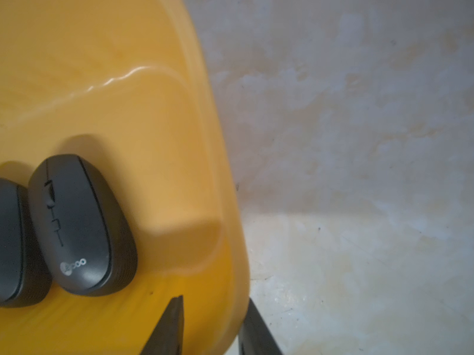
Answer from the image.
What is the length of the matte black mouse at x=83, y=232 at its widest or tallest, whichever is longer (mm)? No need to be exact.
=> 92
